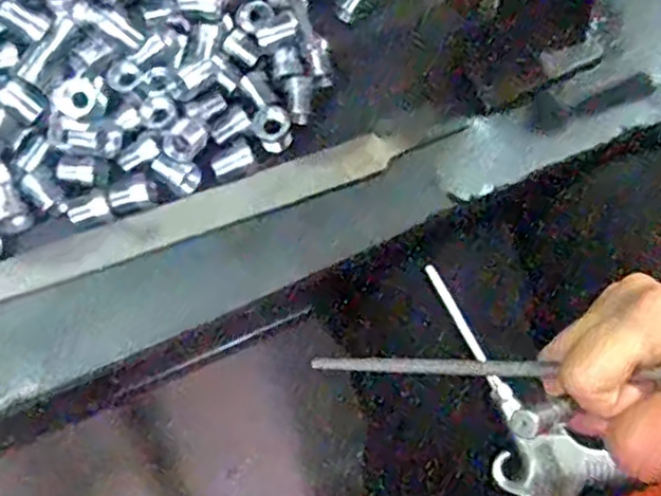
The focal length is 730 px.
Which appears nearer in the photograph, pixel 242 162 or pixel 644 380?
pixel 644 380

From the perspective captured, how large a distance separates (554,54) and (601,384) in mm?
240

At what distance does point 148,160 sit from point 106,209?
3.6cm

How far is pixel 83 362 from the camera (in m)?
0.421

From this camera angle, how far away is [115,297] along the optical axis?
0.426m

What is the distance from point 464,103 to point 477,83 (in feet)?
0.048

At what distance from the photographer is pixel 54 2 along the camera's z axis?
0.430 meters

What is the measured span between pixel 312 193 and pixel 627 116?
0.201 m

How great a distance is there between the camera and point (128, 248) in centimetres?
42.2

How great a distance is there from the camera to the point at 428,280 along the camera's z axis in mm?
440

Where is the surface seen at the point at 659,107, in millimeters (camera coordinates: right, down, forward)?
(204, -87, 438)

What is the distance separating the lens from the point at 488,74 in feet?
1.434

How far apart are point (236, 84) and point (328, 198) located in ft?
0.284

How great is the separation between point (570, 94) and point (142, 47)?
10.05 inches

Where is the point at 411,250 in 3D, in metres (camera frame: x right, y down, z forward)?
(0.049, 0.001, 0.436)

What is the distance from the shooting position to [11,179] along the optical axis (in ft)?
1.394

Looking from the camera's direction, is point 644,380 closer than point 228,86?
Yes

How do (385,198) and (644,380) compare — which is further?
(385,198)

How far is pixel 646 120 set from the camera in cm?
44.0

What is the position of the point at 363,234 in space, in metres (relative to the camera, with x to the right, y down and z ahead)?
(0.020, -0.008, 0.432)

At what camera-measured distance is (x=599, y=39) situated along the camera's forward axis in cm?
43.2
